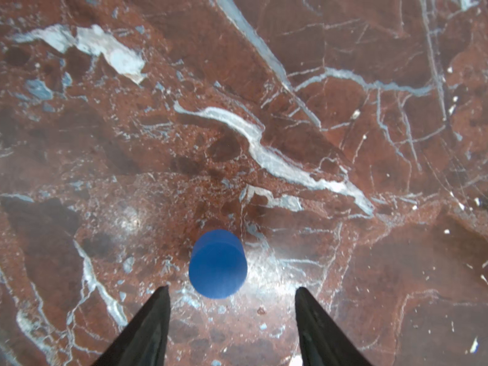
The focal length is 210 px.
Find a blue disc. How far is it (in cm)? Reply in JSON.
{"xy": [217, 264], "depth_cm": 10.4}
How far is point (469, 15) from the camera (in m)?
0.11
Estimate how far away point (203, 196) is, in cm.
11.3
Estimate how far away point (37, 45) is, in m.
0.09
